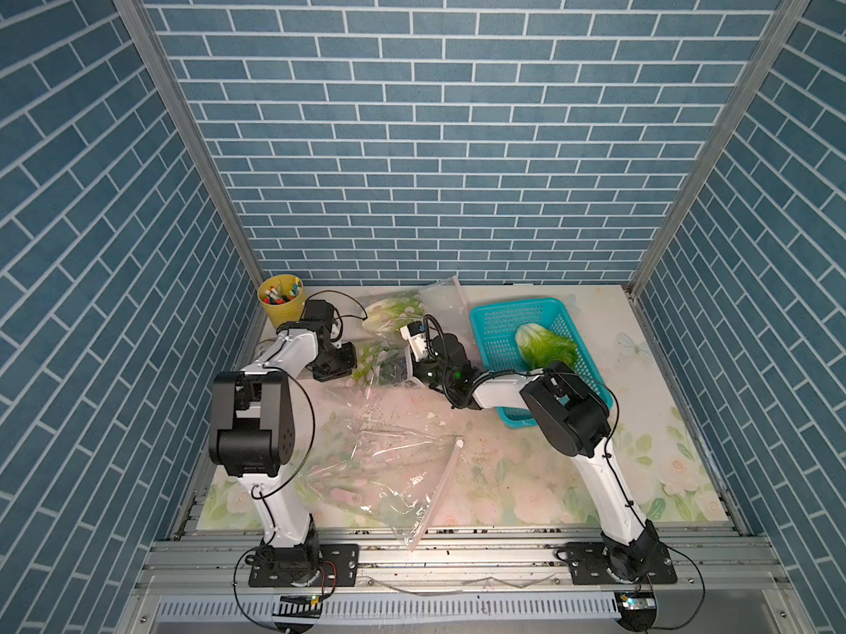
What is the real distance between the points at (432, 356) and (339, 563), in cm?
43.7
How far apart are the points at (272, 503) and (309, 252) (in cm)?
77.7
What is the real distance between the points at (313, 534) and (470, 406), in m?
0.369
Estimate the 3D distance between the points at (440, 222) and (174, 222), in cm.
63.2
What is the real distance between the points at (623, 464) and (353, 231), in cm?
91.0
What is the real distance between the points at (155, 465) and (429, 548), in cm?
57.7
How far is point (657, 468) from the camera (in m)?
0.891
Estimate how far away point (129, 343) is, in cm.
71.6
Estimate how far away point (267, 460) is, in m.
0.512
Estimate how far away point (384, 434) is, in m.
0.909
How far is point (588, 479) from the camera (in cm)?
63.5
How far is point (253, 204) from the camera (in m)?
1.037
